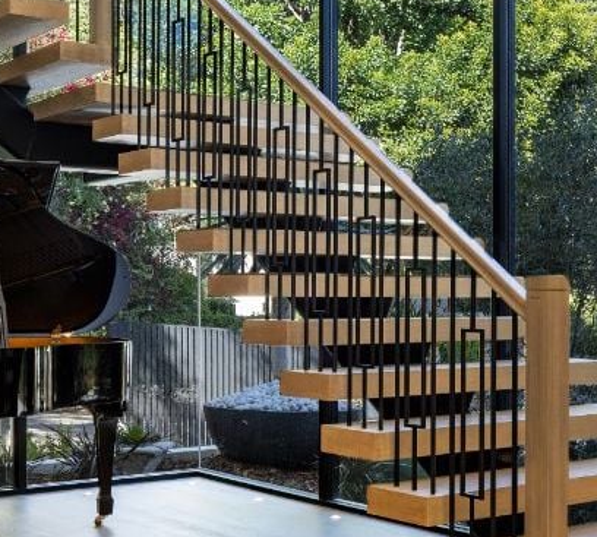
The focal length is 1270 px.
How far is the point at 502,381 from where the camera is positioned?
5.20 metres

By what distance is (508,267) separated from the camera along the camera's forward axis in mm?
5855

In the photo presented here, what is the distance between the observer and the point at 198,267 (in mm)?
7957

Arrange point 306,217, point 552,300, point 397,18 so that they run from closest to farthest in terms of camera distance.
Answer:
point 552,300 → point 306,217 → point 397,18

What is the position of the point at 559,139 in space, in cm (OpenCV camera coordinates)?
(116, -57, 562)

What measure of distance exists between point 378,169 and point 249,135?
159 centimetres

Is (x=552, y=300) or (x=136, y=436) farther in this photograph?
(x=136, y=436)

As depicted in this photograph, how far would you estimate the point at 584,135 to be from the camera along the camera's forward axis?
5.50 metres

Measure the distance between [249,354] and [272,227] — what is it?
275cm

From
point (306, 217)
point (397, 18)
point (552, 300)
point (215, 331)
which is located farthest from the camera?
point (215, 331)

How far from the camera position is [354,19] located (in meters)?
6.87

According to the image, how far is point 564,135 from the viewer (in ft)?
18.3

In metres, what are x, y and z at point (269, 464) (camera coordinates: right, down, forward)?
(-0.17, 1.15, 7.59)

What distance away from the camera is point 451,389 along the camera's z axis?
4.23 metres

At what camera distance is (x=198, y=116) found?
18.2ft

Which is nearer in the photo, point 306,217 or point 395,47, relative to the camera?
point 306,217

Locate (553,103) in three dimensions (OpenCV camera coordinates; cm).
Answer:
(115, -74, 564)

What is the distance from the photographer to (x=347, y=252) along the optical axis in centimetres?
517

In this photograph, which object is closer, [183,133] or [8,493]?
[183,133]

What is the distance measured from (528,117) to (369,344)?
5.15 feet

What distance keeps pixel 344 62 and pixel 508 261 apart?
1718 millimetres

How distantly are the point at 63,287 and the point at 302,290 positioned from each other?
1.54 meters

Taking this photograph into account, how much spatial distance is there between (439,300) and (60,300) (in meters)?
1.84
